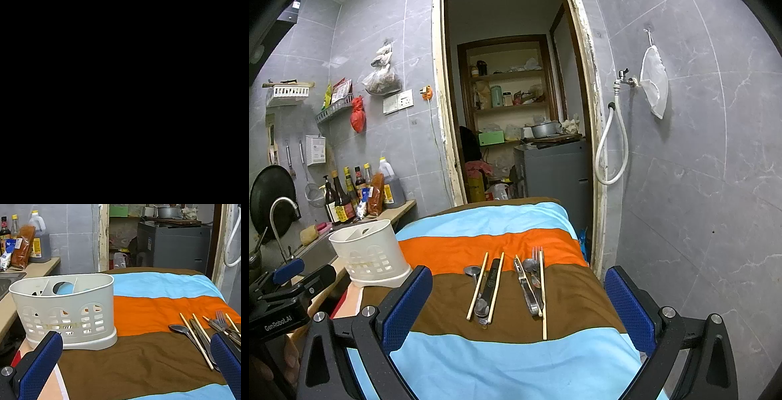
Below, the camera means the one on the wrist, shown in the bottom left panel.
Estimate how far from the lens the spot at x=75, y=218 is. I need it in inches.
Around 31 in.
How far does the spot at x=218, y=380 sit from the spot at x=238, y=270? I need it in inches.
Around 38 in.
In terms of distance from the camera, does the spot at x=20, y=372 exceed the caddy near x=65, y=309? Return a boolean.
False
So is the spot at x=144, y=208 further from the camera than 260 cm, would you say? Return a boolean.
False
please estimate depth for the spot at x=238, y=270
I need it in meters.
Around 0.95 m.
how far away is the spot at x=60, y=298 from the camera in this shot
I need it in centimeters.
Around 26 cm.
